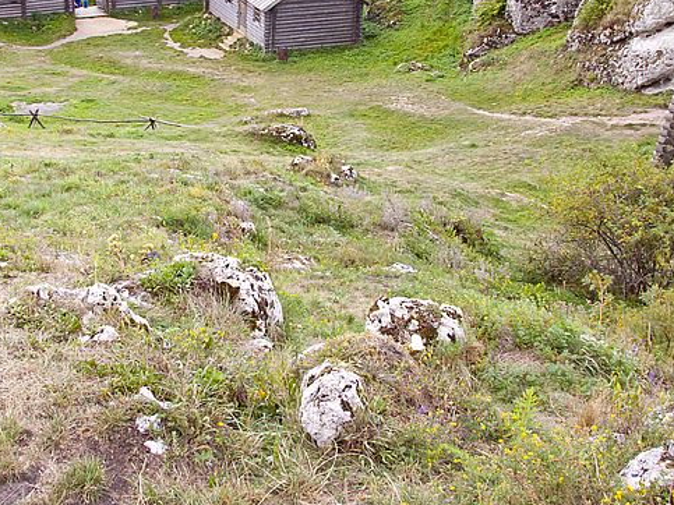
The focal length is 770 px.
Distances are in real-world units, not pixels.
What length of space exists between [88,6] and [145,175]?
32.8 meters

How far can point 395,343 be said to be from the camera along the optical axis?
790cm

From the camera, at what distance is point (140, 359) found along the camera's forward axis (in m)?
7.14

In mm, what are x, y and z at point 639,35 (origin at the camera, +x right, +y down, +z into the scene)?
(9603, -6926, 24757)

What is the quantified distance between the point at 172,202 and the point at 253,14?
937 inches

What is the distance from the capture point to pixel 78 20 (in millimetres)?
38931

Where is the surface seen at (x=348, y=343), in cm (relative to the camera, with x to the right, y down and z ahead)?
(10, 89, 779)

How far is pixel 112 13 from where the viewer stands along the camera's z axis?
3955 centimetres

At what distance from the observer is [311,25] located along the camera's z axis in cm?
3333

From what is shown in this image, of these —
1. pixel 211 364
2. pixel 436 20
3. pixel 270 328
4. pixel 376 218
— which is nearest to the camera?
pixel 211 364

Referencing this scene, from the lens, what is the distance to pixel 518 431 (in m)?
6.56

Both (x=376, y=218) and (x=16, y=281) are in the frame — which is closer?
(x=16, y=281)

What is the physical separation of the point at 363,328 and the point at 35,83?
23.5 metres

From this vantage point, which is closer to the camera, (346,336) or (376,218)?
(346,336)

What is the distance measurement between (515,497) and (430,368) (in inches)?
90.4

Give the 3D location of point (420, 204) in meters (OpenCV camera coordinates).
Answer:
(1.71, -1.01, 16.05)

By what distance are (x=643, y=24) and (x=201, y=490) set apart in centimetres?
2349

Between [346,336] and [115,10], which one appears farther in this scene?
[115,10]

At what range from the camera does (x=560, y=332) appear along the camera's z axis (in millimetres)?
9071

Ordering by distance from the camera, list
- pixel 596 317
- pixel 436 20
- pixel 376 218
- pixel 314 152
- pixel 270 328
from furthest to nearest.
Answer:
pixel 436 20 > pixel 314 152 > pixel 376 218 > pixel 596 317 > pixel 270 328

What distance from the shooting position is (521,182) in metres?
19.7

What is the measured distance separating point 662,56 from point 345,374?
20.3 meters

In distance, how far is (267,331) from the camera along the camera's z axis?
8603mm
